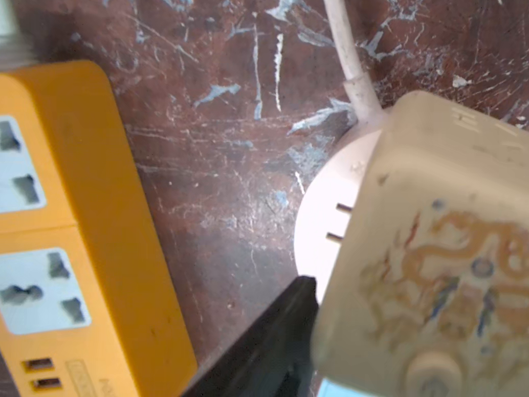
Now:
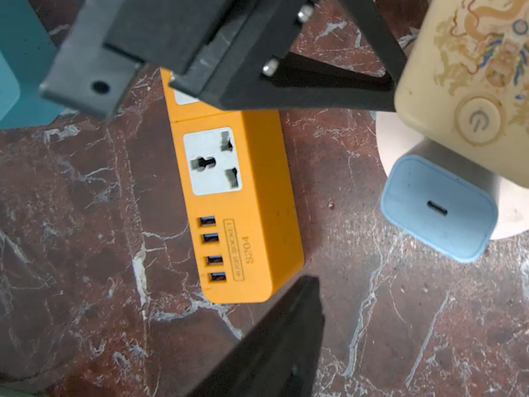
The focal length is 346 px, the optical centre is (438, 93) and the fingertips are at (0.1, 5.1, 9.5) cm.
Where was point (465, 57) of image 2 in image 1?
[407, 308]
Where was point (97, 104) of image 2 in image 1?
out of view
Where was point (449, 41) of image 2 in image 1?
[382, 290]
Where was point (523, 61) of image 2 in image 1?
[489, 309]
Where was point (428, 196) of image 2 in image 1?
out of view
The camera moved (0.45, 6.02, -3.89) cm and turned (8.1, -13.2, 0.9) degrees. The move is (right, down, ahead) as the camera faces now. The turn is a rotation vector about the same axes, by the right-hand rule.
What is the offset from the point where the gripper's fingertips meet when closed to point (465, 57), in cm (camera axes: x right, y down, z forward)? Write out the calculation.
In image 1: (407, 308)
Lens distortion: small
Without the rotation = (407, 308) rotated by (-8.1, 13.2, -0.9) degrees = (492, 385)
Shift in y = 385 - 57 = 328 px
Pixels from centre = 385 - 93 = 292 px
Depth = (focal length * move down - pixels from centre * move ahead) / shift = (346 * 6.02 - 292 * (-3.89)) / 328 = (2082.92 - (-1135.88)) / 328 = 3218.8 / 328 = 9.8 cm
Right of the camera = (x - centre x) * depth / focal length = (465 - 438) * 9.8 / 346 = 0.8 cm
Down from the camera = (y - centre y) * depth / focal length = (57 - 93) * 9.8 / 346 = -1.0 cm
From the fingertips = (right, down, depth) - fingertips = (0.8, -1.0, 9.8) - (0.1, 5.1, 9.5) = (0.7, -6.1, 0.3) cm
If I closed now, would that point be between the fingertips? no
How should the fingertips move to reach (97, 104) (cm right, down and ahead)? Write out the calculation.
In image 1: out of view, so can't triangulate
Depth ~ 7.7 cm
Right of the camera = (x - centre x) * depth / focal length = (97 - 438) * 7.7 / 346 = -7.6 cm
Down from the camera = (y - centre y) * depth / focal length = (104 - 93) * 7.7 / 346 = 0.2 cm
From the fingertips = (right, down, depth) - fingertips = (-7.6, 0.2, 7.7) - (0.1, 5.1, 9.5) = (-7.7, -4.9, -1.8) cm
If I closed now, would that point be between the fingertips? no
